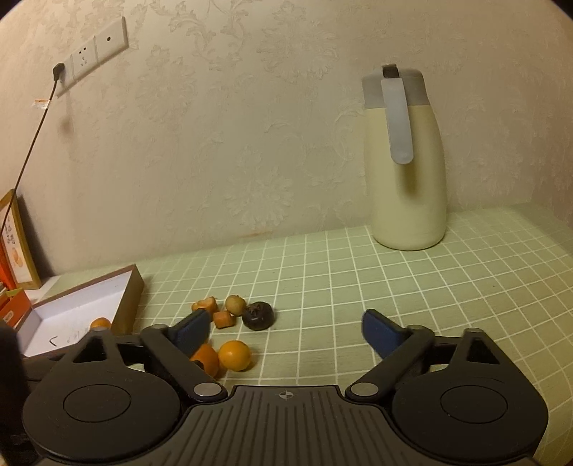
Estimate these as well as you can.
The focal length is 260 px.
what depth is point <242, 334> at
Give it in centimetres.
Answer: 30.9 centimetres
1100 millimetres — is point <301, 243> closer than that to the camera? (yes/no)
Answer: yes
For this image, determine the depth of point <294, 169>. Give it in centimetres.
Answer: 48.7 centimetres
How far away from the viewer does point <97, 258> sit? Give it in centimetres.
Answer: 62.5 centimetres
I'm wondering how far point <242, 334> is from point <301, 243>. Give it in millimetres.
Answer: 221 millimetres
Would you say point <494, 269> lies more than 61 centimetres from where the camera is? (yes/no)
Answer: no
